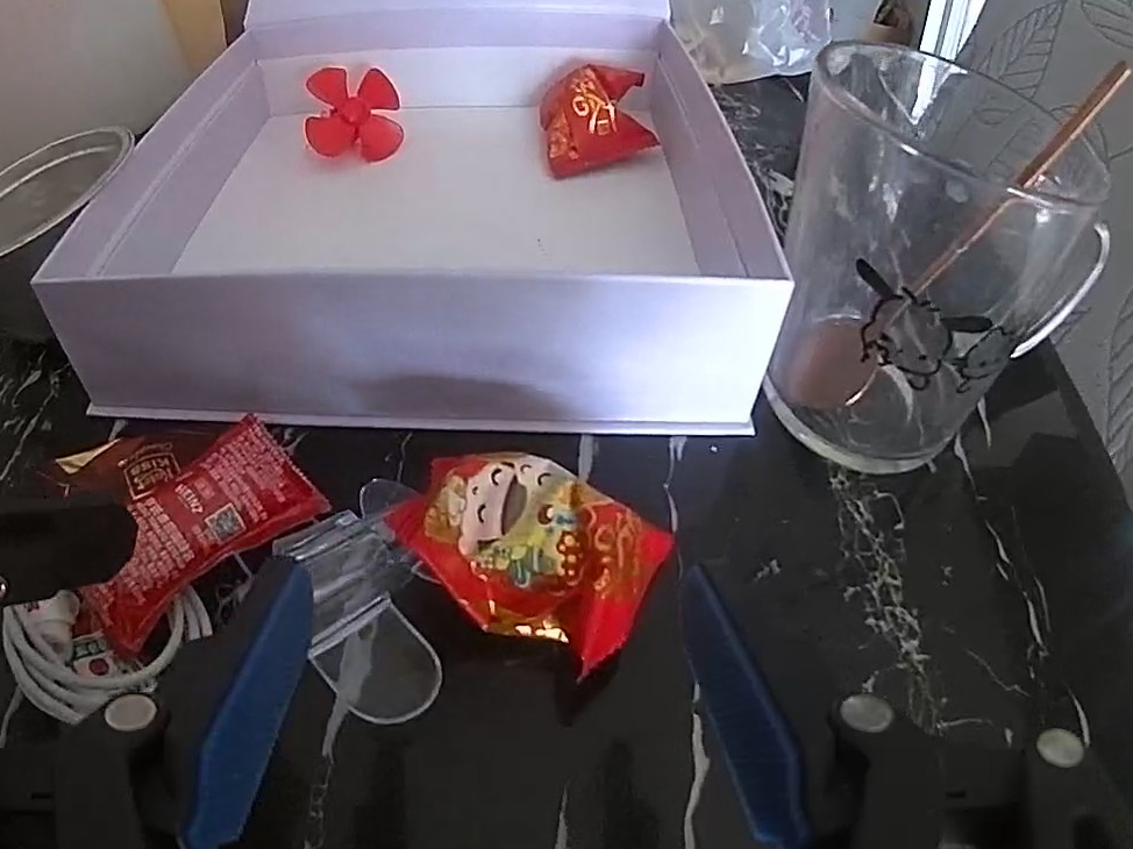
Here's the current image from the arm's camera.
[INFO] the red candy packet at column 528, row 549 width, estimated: 5 cm.
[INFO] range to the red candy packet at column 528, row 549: 16 cm.
